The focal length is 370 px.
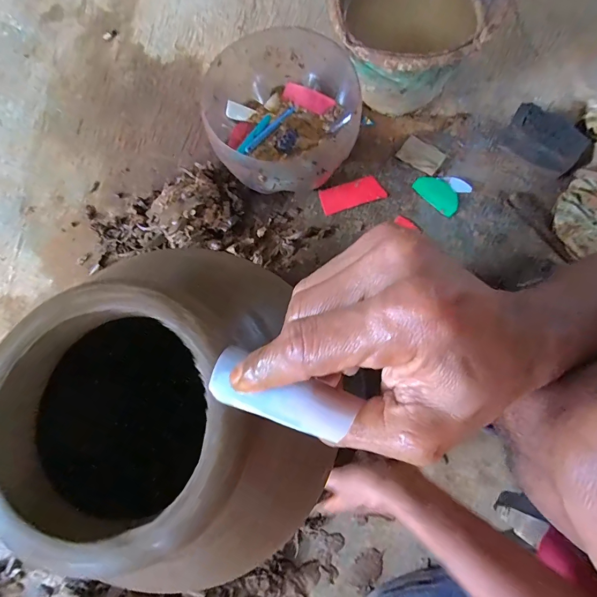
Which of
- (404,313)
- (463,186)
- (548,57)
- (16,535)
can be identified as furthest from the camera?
(548,57)

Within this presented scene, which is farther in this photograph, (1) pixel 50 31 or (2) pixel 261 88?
(1) pixel 50 31

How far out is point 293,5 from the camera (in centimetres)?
73.7

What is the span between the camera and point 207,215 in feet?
1.977

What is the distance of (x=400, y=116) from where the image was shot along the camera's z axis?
670 mm

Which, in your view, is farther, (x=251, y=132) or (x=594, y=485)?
(x=251, y=132)

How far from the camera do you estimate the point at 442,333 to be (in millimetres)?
125

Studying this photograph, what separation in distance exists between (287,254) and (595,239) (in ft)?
1.616

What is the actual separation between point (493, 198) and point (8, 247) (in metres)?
0.853

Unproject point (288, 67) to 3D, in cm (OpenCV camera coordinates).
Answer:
(-1.8, -41.1, 65.5)

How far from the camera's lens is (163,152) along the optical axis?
68.3 centimetres

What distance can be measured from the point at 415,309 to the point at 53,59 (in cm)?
94.3

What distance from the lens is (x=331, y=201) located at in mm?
647

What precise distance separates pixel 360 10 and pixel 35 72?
64.1 cm

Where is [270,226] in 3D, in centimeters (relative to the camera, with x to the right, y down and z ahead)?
(-4.8, -12.4, 64.0)

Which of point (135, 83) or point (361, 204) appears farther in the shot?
point (135, 83)

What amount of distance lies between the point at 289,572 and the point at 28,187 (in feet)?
2.560

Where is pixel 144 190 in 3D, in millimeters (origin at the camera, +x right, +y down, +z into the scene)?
(-276, -194, 663)

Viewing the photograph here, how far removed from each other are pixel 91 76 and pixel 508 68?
2.638 ft

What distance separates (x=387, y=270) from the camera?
5.65 inches

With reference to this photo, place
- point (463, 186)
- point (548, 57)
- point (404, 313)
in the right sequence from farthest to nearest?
1. point (548, 57)
2. point (463, 186)
3. point (404, 313)

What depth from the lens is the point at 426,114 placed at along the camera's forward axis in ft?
2.198

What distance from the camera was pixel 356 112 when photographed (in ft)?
1.757
